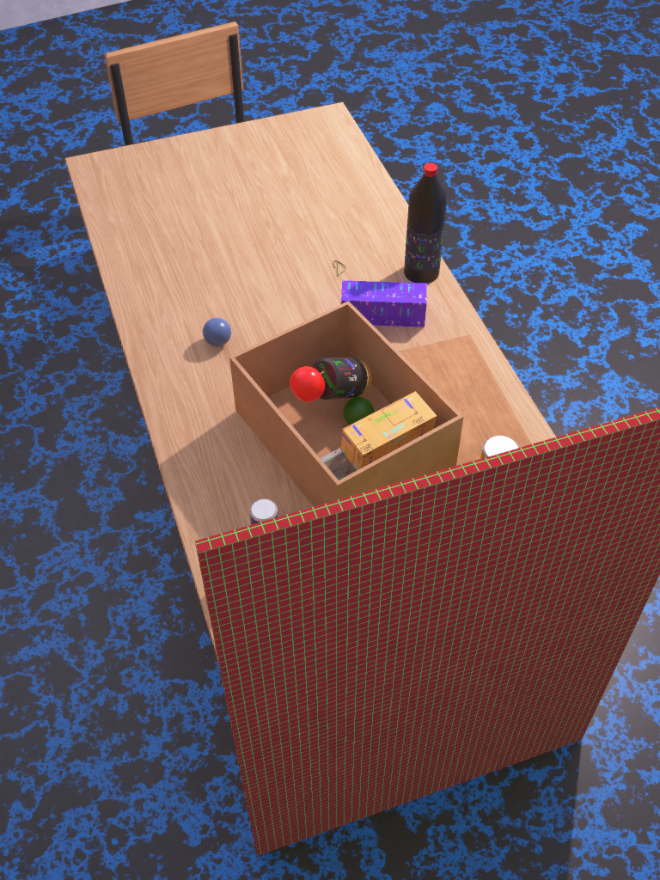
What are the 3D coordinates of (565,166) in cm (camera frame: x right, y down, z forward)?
(94.2, -109.3, 402.1)

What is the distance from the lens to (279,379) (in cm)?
222.4

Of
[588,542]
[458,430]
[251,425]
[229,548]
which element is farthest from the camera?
[251,425]

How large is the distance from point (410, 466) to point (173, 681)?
1.029 m

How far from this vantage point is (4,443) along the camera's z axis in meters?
3.132

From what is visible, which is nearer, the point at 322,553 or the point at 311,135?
the point at 322,553

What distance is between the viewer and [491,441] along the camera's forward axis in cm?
201.9

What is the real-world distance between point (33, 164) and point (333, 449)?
99.02 inches

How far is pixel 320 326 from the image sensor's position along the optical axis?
218.5 cm

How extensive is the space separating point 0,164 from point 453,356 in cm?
252.9

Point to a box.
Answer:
(388, 302)

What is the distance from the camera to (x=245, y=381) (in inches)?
81.57

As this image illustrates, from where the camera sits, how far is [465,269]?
3.635m

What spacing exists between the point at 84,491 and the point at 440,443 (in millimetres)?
1402

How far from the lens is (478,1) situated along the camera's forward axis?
4.855 metres

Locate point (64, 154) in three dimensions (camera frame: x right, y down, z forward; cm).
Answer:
(-107.6, -116.0, 408.8)

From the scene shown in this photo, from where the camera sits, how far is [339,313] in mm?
2191

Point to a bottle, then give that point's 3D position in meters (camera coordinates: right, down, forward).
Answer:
(425, 228), at (0.223, -0.494, 2.346)

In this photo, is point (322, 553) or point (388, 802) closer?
point (322, 553)
